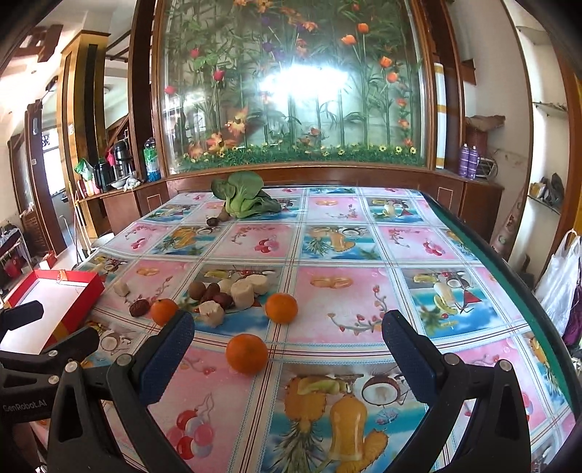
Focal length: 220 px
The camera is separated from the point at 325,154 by 1.22 m.
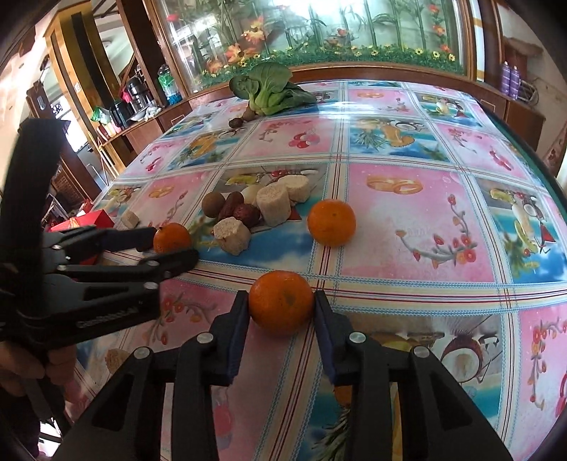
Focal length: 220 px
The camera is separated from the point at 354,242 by 0.14 m.
